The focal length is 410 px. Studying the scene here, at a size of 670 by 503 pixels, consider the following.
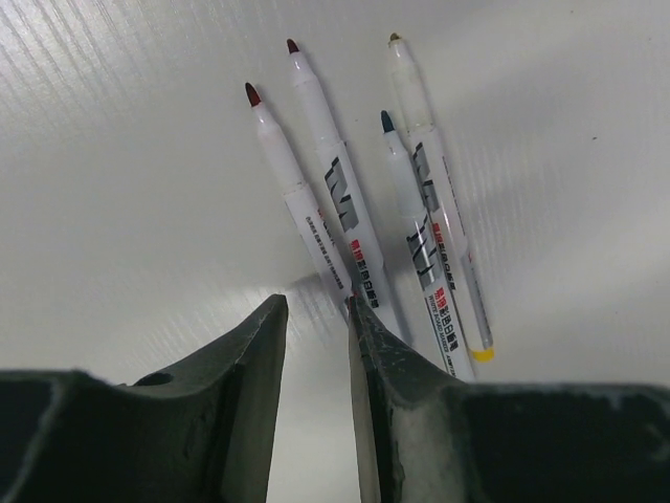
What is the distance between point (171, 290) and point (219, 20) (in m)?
0.094

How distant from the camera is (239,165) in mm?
138

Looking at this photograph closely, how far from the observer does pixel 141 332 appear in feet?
0.530

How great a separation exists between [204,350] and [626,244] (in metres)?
0.165

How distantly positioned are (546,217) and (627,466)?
0.467ft

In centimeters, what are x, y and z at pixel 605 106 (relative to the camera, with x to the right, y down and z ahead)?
(9.4, -5.1, 14.0)

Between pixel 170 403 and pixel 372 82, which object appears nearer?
pixel 170 403

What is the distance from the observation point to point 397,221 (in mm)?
150

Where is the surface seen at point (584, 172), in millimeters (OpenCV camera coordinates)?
(92, -30, 149)

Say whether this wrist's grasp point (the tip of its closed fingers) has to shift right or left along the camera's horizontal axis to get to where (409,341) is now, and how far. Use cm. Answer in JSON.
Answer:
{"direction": "right", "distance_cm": 3.1}

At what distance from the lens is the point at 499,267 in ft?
0.534

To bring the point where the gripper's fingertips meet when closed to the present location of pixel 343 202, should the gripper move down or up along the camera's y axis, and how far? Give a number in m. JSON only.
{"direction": "up", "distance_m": 0.036}

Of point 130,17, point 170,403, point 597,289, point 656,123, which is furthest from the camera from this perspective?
point 597,289

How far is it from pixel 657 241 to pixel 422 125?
4.44 inches

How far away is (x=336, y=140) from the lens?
13.4 cm

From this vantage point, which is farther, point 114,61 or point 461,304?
point 461,304

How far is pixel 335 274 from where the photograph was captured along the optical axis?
0.153 m

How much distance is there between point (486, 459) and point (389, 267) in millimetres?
128

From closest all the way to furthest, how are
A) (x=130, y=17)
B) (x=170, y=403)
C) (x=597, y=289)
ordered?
(x=170, y=403), (x=130, y=17), (x=597, y=289)

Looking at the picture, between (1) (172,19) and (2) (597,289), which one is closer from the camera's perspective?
(1) (172,19)

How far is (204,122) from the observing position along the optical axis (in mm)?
132

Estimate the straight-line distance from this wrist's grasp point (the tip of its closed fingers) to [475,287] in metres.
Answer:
0.054

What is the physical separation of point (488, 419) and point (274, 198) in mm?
121

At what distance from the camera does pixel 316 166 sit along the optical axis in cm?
14.0

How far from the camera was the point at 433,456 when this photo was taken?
35mm

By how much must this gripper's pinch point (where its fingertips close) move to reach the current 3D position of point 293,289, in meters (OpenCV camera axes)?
(-0.017, -0.005, 0.010)

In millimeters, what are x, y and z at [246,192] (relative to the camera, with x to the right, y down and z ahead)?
(-30, -21, 142)
